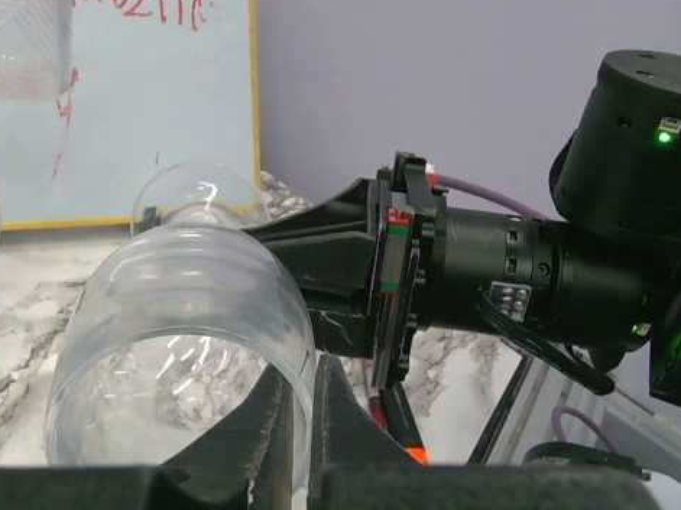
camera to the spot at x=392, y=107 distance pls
62.4 centimeters.
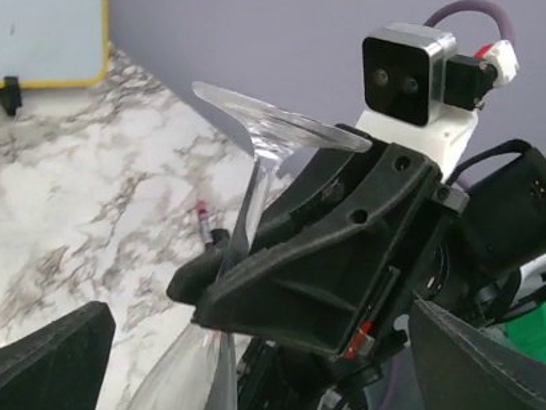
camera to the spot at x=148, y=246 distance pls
55.7 centimeters.
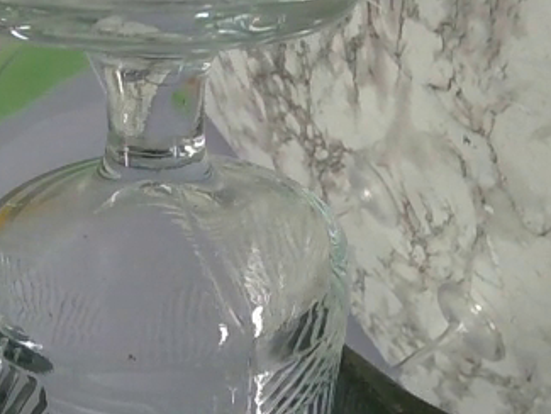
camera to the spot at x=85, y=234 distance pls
9.9 centimeters.
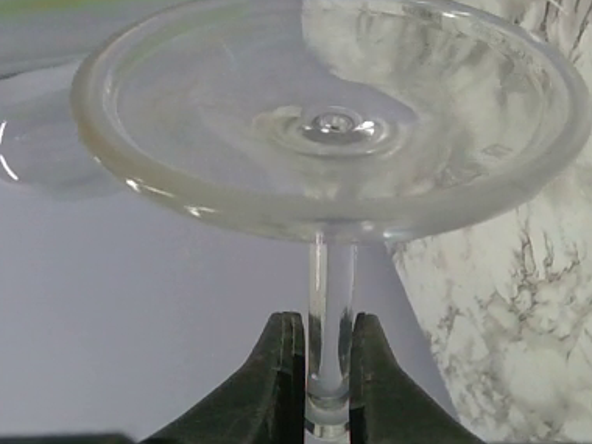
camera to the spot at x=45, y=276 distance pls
87.1 centimeters.
